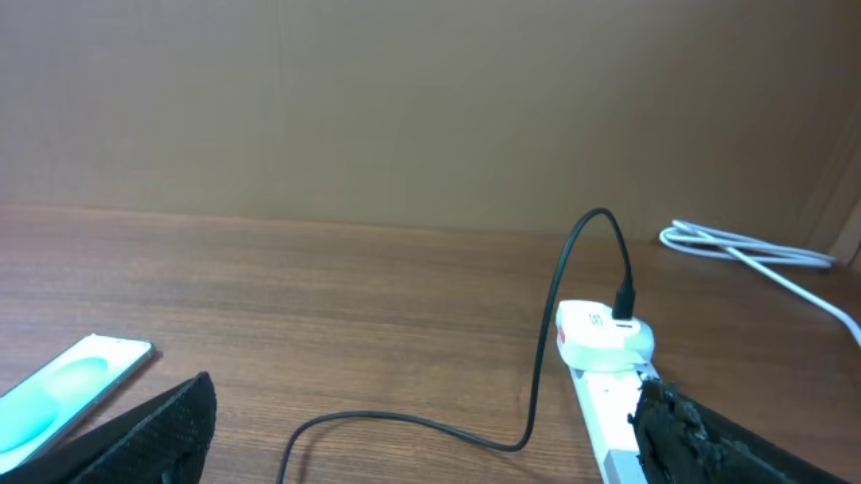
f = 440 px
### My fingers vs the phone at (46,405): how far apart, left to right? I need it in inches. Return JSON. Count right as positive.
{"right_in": -10.8}

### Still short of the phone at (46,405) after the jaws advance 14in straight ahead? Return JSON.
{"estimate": false}

